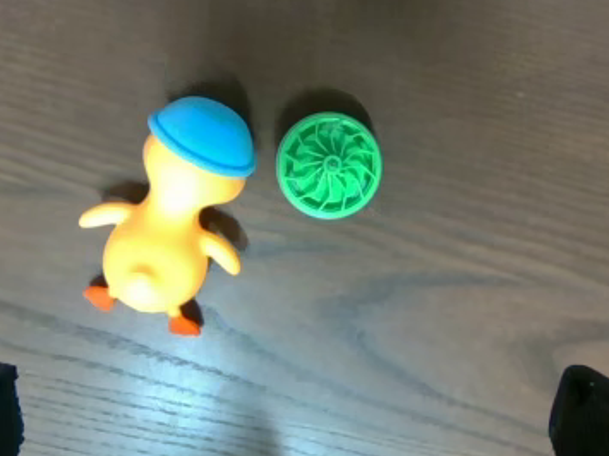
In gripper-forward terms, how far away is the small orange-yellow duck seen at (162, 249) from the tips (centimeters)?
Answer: Estimated 14.7 centimeters.
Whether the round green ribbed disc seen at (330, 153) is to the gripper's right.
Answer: Yes.
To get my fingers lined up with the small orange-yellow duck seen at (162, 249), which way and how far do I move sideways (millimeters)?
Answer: Looks like 52 millimeters left.
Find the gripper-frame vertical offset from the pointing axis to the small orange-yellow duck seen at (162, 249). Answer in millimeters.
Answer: You'd move 60 millimeters down.
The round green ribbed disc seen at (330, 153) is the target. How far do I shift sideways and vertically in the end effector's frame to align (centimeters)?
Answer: The gripper should go 2.5 centimeters right and 2.7 centimeters down.
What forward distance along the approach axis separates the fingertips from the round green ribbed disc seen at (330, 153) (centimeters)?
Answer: 18.0 centimeters or so.
